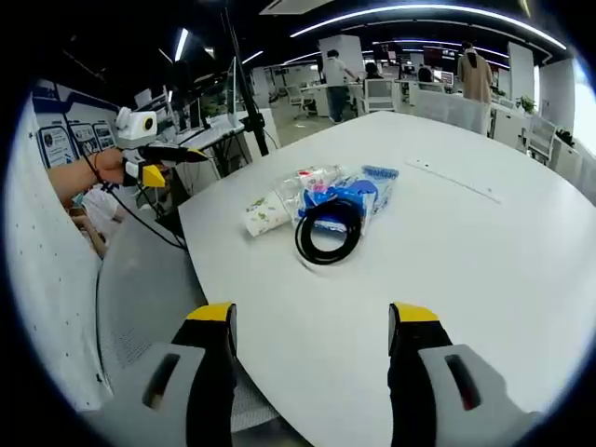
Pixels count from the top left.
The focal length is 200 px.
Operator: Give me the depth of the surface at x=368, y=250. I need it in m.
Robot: 0.30 m
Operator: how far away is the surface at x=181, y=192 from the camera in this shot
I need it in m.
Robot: 1.94 m
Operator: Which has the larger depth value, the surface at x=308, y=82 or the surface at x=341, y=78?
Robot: the surface at x=308, y=82
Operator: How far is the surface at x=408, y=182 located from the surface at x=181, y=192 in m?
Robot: 2.31 m
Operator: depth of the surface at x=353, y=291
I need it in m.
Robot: 0.26 m
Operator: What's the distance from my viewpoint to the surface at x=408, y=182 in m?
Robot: 0.42 m
